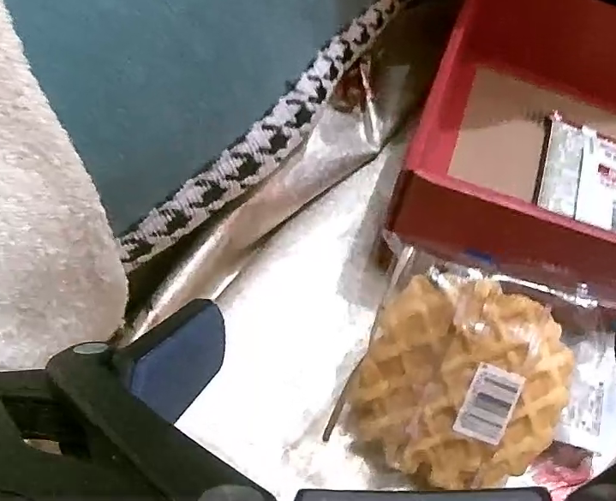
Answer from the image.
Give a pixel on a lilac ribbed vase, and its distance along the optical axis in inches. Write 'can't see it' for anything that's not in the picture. can't see it
Is distance camera to the waffle near x=469, y=391 smaller than 20 inches? Write 'can't see it' for anything that's not in the picture. yes
